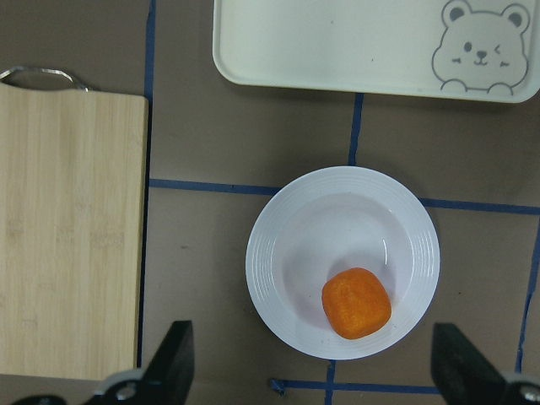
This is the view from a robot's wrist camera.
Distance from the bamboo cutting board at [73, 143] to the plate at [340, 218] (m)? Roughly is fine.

0.31 m.

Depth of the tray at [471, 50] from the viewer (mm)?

451 mm.

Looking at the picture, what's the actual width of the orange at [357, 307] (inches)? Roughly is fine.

3 in.

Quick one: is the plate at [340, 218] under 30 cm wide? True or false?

True.

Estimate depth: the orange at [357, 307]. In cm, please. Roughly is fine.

41 cm.

